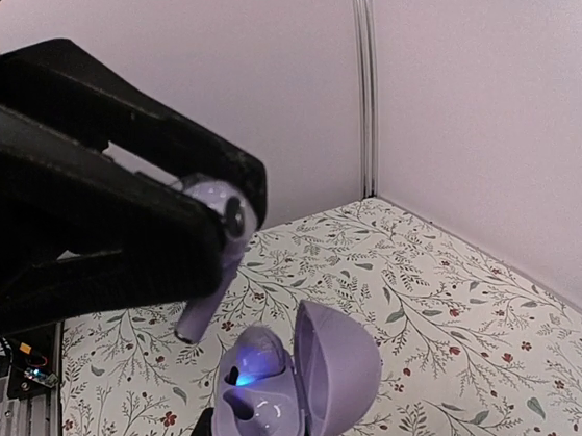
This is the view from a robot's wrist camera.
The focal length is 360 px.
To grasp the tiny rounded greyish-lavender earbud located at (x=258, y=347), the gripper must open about 0.5 inches.
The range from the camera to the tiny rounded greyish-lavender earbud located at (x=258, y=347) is 3.4 inches.
